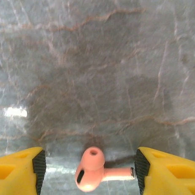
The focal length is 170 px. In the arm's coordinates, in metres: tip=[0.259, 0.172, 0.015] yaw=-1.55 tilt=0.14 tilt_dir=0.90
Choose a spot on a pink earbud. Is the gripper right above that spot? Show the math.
Pink earbud: at (89, 174)
Where the gripper would land: (90, 154)
Offset right in the image: about 0.001 m
Offset up in the image: about -0.004 m
Image right, in the arm's axes = (cos(yaw), sin(yaw)) = (cos(-1.55), sin(-1.55)) = (0.021, -1.000)
Image up, in the arm's axes = (-sin(yaw), cos(yaw)) = (1.000, 0.021)
Move = offset right * image right + offset up * image up = 0.001 * (0.021, -1.000) + (-0.004) * (1.000, 0.021) = (-0.004, -0.001) m
Goal = tip + move = (0.259, 0.172) + (-0.004, -0.001) = (0.255, 0.171) m
Distance to move = sqrt((-0.004)^2 + (-0.001)^2) = 0.004 m
Lined up (within 0.02 m)? 0.004 < 0.02, so yes
